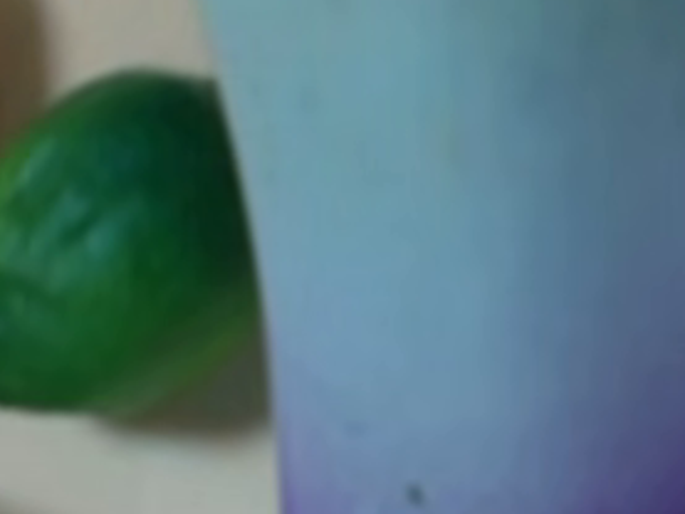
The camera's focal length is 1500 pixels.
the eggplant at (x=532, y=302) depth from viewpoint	90 mm.
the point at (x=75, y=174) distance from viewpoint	308 mm.
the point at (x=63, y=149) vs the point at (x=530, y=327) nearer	The point at (x=530, y=327).
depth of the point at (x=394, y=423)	93 mm.
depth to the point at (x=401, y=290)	93 mm.
